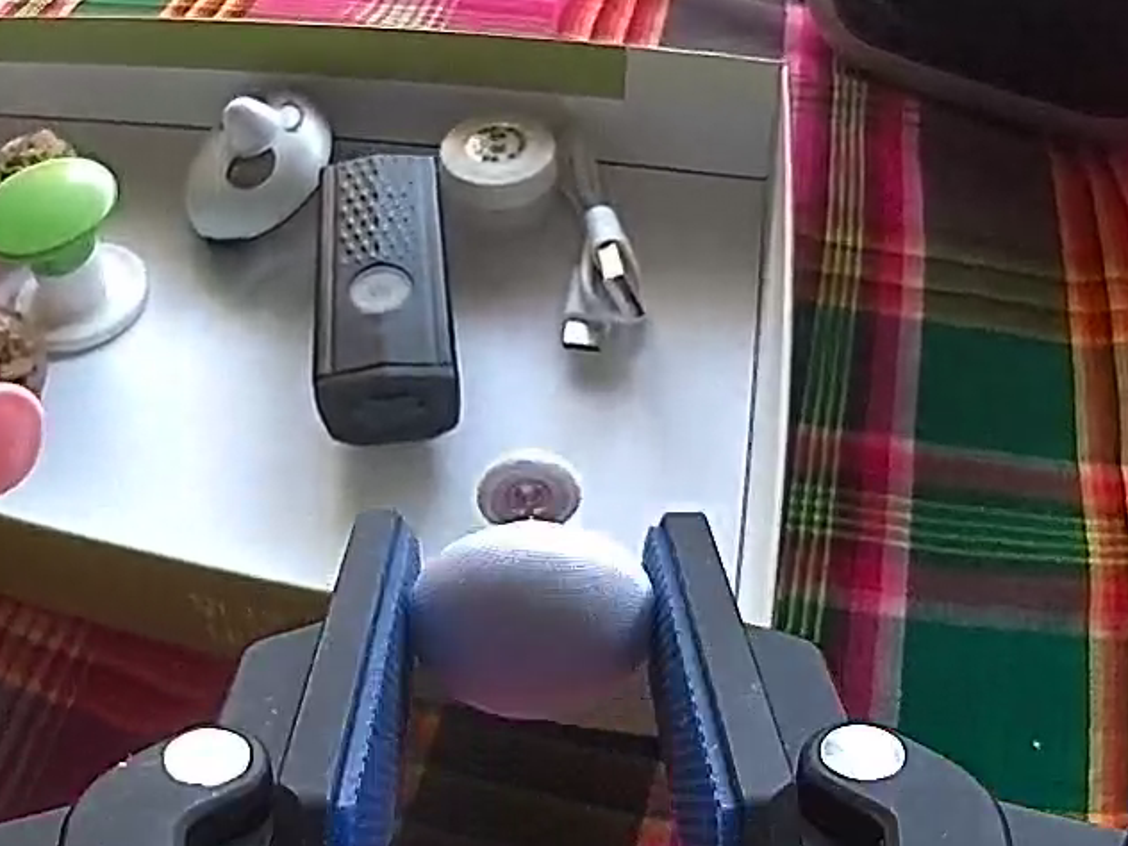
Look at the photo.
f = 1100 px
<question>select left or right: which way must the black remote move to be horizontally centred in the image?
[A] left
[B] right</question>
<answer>B</answer>
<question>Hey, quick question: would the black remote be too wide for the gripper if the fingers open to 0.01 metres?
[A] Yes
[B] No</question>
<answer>A</answer>
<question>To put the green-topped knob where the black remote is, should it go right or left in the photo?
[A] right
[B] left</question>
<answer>A</answer>
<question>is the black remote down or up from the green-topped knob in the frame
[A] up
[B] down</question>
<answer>B</answer>
